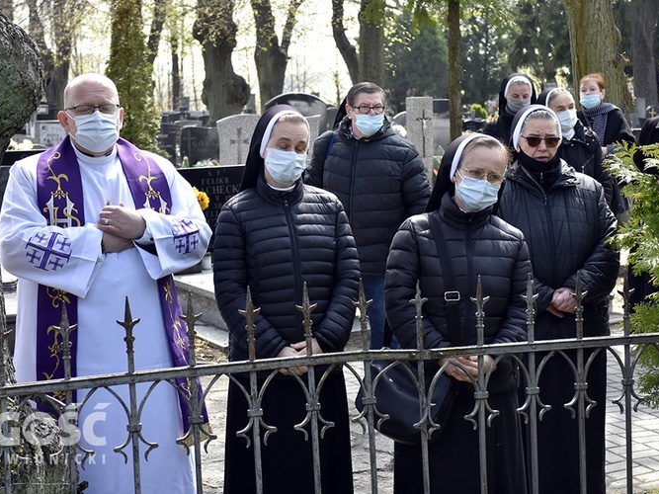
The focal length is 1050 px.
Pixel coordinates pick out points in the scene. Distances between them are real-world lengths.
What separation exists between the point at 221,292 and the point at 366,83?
2848mm

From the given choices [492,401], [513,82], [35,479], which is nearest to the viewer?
[35,479]

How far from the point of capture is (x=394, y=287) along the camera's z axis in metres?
4.08

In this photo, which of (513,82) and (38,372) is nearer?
(38,372)

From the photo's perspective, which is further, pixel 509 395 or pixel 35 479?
pixel 509 395

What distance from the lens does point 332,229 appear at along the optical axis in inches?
176

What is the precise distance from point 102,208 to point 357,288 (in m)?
1.12

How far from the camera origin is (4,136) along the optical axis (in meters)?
3.57

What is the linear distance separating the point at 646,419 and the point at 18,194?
156 inches

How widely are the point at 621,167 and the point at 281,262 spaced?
1.45 m

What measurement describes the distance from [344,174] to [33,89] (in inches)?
115

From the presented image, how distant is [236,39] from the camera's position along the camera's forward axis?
30006 mm

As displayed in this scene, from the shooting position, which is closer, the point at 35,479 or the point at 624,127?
the point at 35,479

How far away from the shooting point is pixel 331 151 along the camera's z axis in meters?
6.36

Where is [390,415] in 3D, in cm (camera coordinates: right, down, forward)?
(22, 60, 376)

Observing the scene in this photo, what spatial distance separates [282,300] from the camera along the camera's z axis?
171 inches

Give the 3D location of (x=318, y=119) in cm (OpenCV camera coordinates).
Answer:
(-16, -186, 1531)

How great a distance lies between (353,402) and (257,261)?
254 centimetres

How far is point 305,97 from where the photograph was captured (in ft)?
64.2

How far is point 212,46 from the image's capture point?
28.3 metres

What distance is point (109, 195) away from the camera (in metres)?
4.41

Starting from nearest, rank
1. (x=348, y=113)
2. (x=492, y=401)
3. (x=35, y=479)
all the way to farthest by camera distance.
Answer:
(x=35, y=479), (x=492, y=401), (x=348, y=113)

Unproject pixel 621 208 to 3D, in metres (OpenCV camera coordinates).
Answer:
(2.03, -0.26, 7.30)
